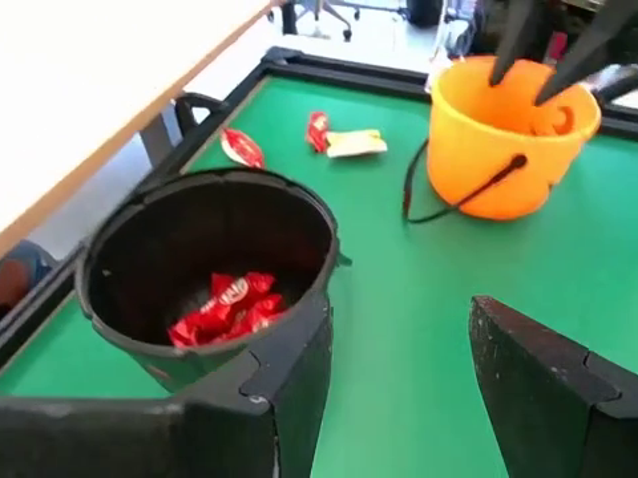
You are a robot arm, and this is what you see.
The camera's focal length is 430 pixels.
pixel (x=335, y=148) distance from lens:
58.2 centimeters.
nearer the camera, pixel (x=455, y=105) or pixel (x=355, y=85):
Pixel (x=455, y=105).
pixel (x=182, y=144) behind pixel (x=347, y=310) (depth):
16.7 centimeters.
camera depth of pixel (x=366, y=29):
299.6 centimeters.
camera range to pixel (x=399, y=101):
69.9 centimeters.
